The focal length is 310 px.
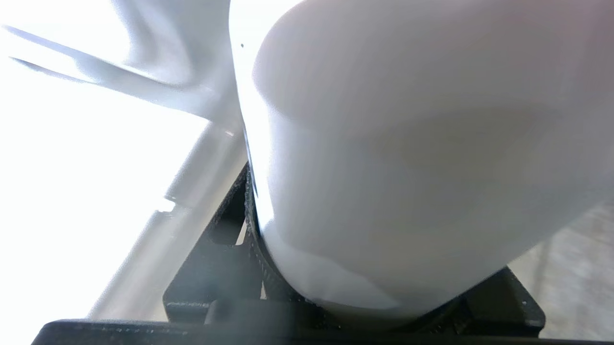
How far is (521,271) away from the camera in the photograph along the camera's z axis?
1.686 feet
